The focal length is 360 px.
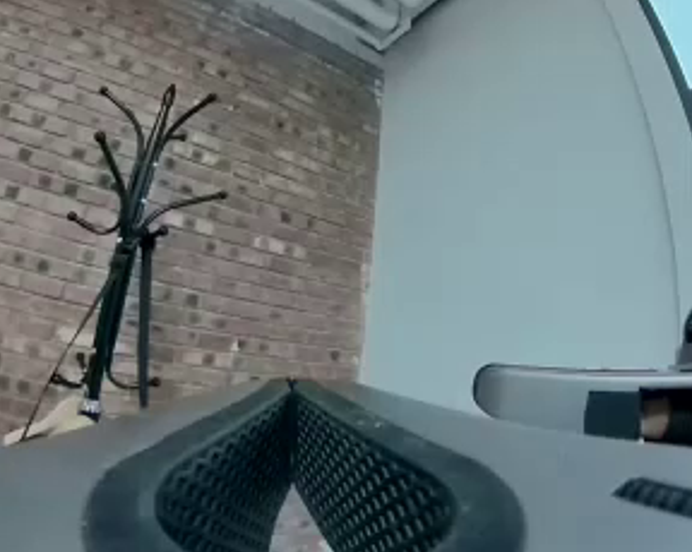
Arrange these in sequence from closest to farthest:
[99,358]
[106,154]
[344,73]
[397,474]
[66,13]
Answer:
[397,474] < [106,154] < [99,358] < [66,13] < [344,73]

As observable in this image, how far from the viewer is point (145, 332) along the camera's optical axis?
26.21 inches

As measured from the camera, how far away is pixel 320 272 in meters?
1.38

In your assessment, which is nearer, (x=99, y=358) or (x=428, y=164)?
(x=99, y=358)

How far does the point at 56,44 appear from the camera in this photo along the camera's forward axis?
781mm

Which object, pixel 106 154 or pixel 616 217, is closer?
pixel 106 154

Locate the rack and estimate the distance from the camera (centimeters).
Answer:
[133, 246], 67.2 centimeters

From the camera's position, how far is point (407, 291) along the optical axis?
54.40 inches

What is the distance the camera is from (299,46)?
138.2 centimetres

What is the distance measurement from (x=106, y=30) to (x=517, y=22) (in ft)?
4.99

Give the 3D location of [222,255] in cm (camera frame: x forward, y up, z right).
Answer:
(113.8, 6.0, -40.2)

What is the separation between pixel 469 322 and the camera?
117.7cm

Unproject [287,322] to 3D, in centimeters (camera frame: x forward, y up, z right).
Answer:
(127.5, -16.8, -20.3)

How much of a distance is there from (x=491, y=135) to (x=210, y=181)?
1.00 metres

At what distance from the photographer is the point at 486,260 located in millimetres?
1164

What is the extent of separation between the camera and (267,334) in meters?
1.23

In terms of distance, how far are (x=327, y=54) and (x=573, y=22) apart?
3.384ft

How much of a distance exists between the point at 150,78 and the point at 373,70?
112.0 cm
